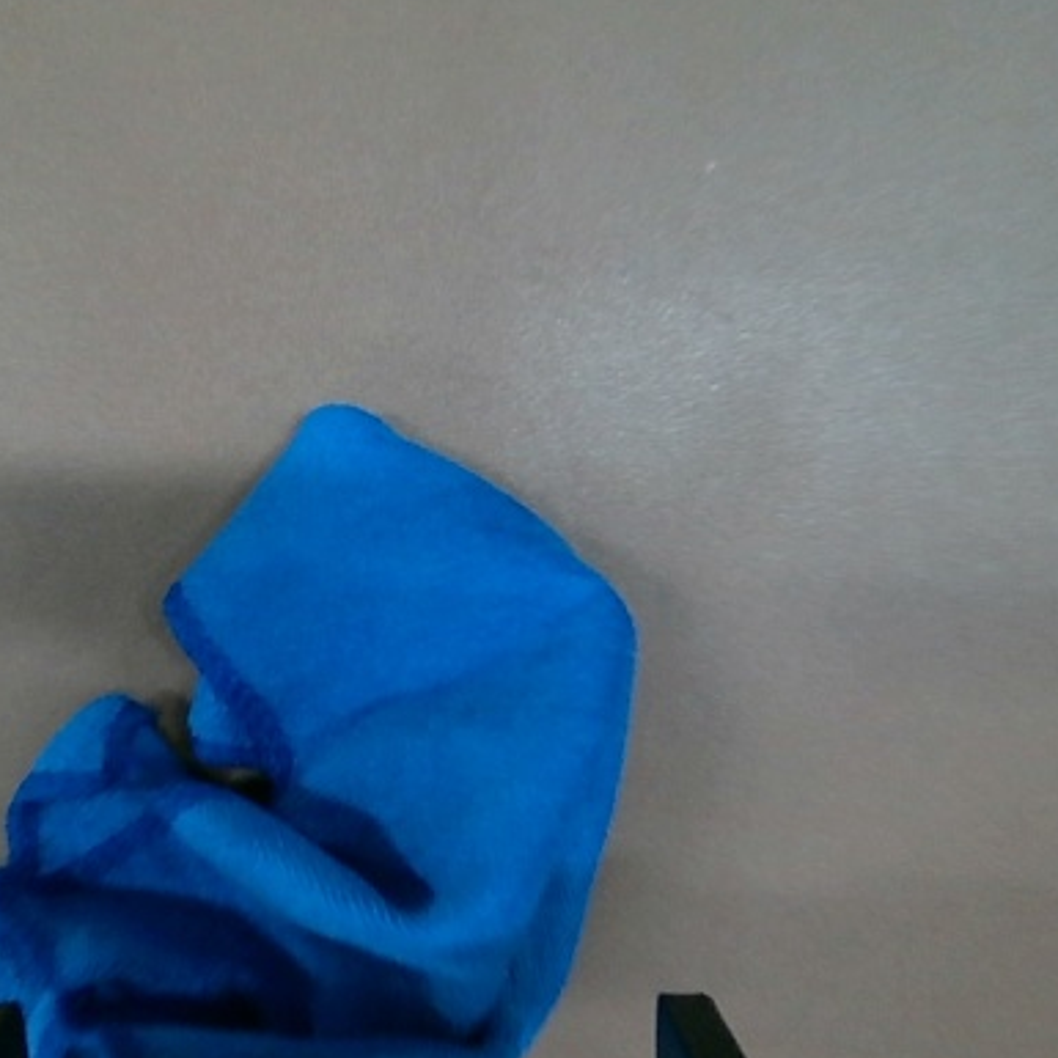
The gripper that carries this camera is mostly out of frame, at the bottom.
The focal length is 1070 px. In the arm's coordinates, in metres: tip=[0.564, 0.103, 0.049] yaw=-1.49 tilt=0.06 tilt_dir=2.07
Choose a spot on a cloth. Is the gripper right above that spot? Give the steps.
Cloth: pixel (355, 878)
Going straight down, the gripper lands at: (345, 1006)
Gap right in the image ≈ 0.000 m
Gap up in the image ≈ 0.018 m
Image right, in the arm's axes = (cos(yaw), sin(yaw)) = (cos(-1.49), sin(-1.49)) = (0.081, -0.997)
Image up, in the arm's axes = (-sin(yaw), cos(yaw)) = (0.997, 0.081)
Move = gap right × image right + gap up × image up = 0.000 × (0.081, -0.997) + 0.018 × (0.997, 0.081) = (0.018, 0.001) m
Target = tip + move = (0.564, 0.103) + (0.018, 0.001) = (0.582, 0.104) m
Length of the move = √(0.018² + 0.001²) = 0.018 m
Lined up (within 0.02 m)? 0.018 < 0.02, so yes
